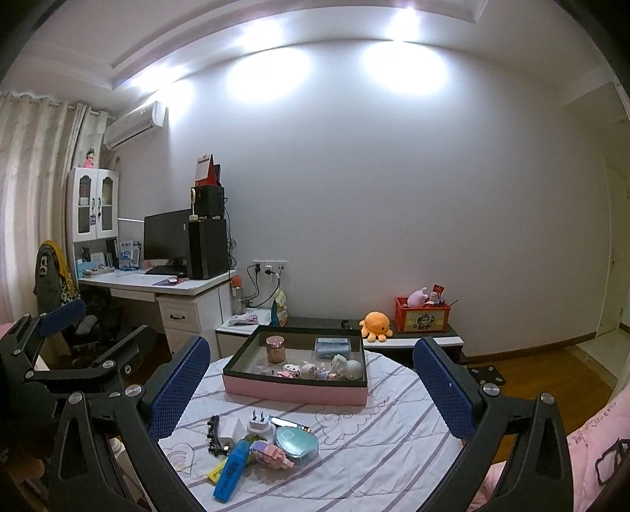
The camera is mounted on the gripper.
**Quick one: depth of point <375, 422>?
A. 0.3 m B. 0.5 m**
A.

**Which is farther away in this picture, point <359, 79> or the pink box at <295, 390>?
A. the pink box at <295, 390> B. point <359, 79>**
B.

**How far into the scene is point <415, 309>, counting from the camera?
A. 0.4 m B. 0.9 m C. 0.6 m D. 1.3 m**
D.

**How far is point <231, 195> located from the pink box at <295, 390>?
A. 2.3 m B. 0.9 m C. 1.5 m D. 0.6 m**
C.

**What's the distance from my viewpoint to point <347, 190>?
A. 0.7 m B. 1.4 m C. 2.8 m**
B.

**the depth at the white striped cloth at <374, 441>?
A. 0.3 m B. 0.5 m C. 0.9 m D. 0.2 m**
A.

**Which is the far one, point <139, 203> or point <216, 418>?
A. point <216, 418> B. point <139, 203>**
B.

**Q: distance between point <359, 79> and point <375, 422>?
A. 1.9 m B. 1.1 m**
A.

